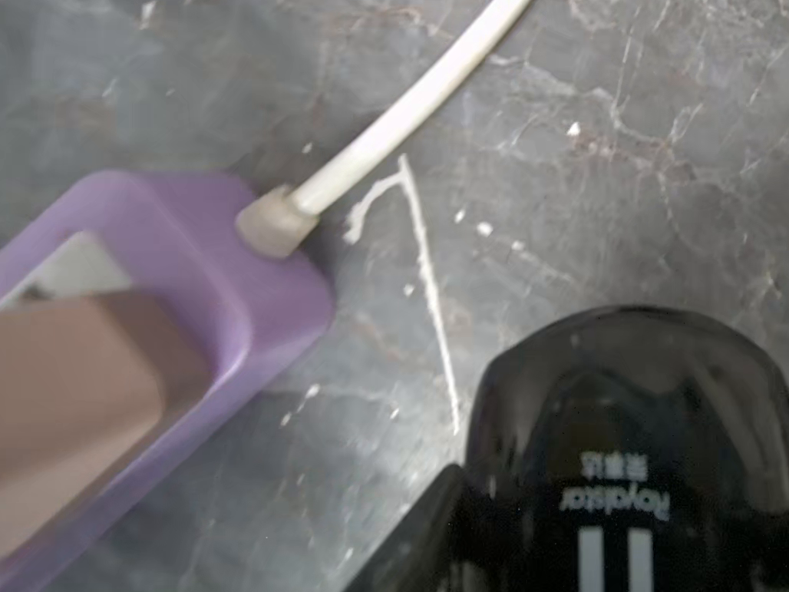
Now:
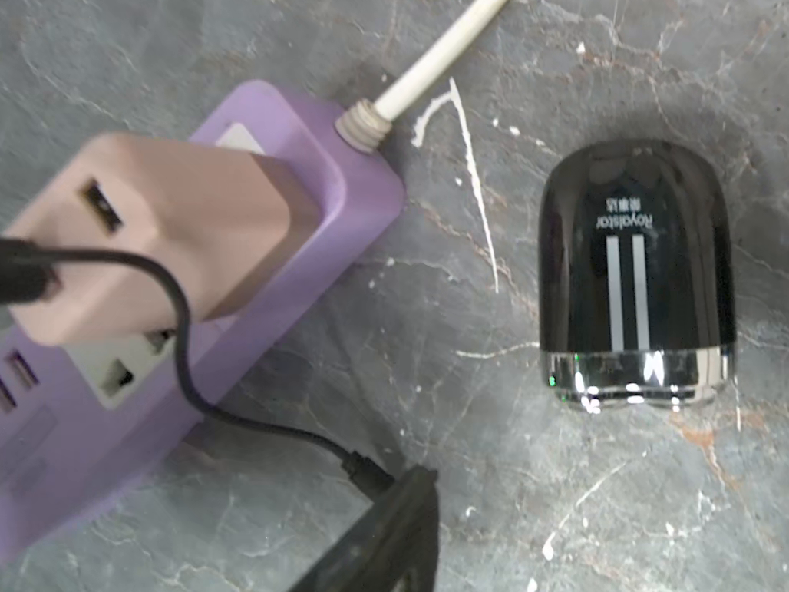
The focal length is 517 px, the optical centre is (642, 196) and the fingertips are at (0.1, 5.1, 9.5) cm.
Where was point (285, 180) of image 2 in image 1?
[155, 328]
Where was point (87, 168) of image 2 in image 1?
out of view
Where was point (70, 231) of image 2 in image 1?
out of view
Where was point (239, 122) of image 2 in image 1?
[86, 230]
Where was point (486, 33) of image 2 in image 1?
[450, 100]
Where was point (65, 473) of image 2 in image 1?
out of view
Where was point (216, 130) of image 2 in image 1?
[48, 241]
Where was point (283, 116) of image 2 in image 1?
[154, 225]
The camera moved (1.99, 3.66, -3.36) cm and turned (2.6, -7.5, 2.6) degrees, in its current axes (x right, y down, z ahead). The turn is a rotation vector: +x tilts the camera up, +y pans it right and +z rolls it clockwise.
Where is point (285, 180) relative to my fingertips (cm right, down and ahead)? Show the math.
In image 1: (155, 328)
Lens distortion: small
Corrected for the turn = (155, 328) rotated by (-2.6, 7.5, -2.6) degrees = (270, 357)
Shift in y = 357 - 180 = 177 px
Pixels from centre = 357 - 196 = 161 px
Depth = (focal length * move down - pixels from centre * move ahead) / shift = (517 * 3.66 - 161 * (-3.36)) / 177 = (1892.22 - (-540.96)) / 177 = 2433.18 / 177 = 13.7 cm
Right of the camera = (x - centre x) * depth / focal length = (285 - 642) * 13.7 / 517 = -9.5 cm
Down from the camera = (y - centre y) * depth / focal length = (180 - 196) * 13.7 / 517 = -0.4 cm
Offset = (right, down, depth) - fingertips = (-9.5, -0.4, 13.7) - (0.1, 5.1, 9.5) = (-9.6, -5.5, 4.2) cm
Between the fingers? no
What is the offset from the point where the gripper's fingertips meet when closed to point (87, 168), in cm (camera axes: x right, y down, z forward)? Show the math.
In image 1: out of view, so can't triangulate
Depth: about 10.6 cm
Right of the camera = (x - centre x) * depth / focal length = (87 - 642) * 10.6 / 517 = -11.4 cm
Down from the camera = (y - centre y) * depth / focal length = (168 - 196) * 10.6 / 517 = -0.6 cm
Offset = (right, down, depth) - fingertips = (-11.4, -0.6, 10.6) - (0.1, 5.1, 9.5) = (-11.5, -5.7, 1.1) cm
Between the fingers? no
